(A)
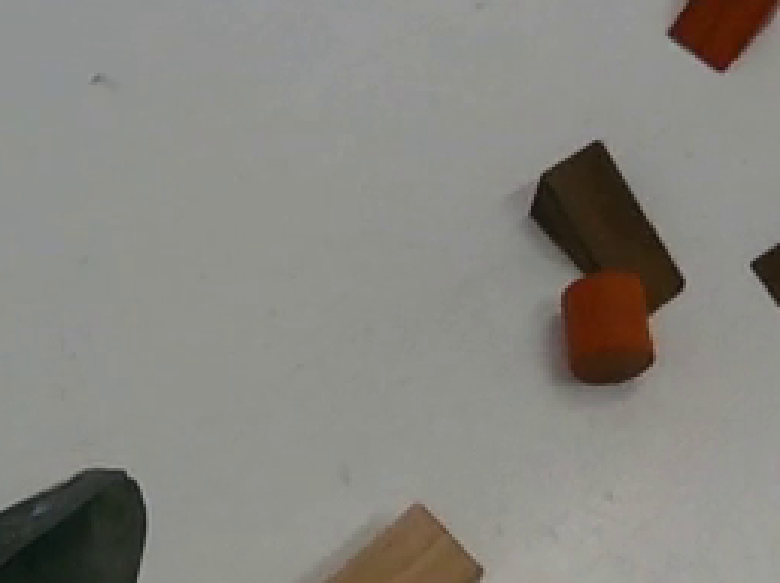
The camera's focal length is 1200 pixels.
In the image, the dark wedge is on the right.
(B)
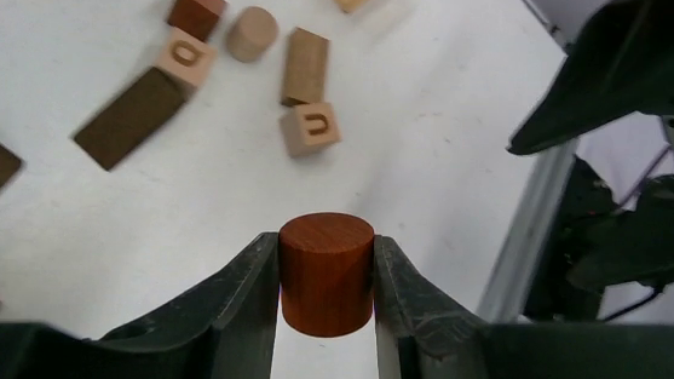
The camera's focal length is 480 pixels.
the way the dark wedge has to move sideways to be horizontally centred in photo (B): right.
